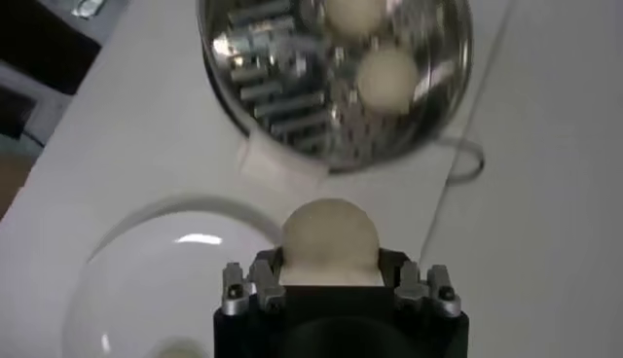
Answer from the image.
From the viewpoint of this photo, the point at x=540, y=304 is 62.3 cm away.
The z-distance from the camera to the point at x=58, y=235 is 42.9 cm.
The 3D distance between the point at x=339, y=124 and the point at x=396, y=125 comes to 6.8 cm.
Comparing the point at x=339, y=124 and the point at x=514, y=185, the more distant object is the point at x=514, y=185.
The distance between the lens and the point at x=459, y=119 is 60.2 cm.
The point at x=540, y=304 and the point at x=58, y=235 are 82.4 cm apart.
